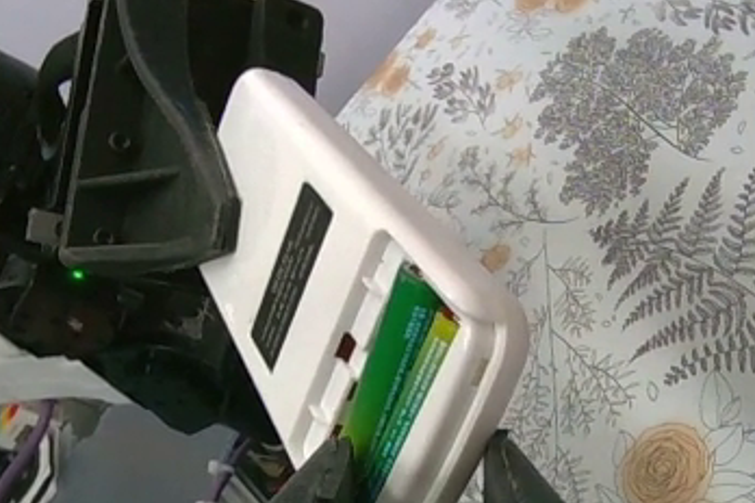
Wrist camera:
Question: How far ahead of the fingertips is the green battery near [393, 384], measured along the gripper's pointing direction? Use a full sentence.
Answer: Looking down the gripper's axis, the fingertips are behind the green battery near [393, 384] by 0.6 cm.

